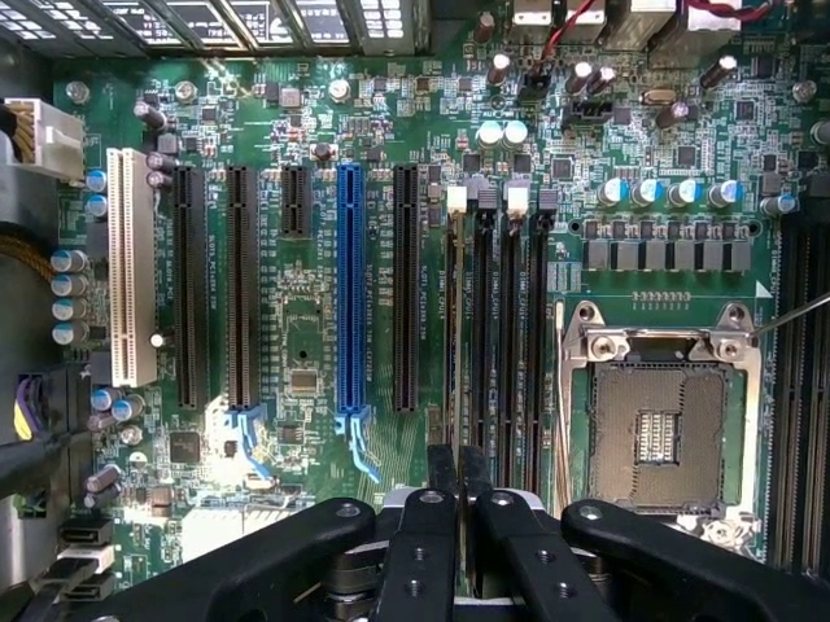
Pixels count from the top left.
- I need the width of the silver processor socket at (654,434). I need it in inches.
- 1.9 inches.
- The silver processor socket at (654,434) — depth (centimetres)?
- 19.1 centimetres.
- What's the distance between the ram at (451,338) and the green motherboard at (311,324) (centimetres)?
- 5.3 centimetres.
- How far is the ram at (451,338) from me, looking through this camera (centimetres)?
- 19.0 centimetres.
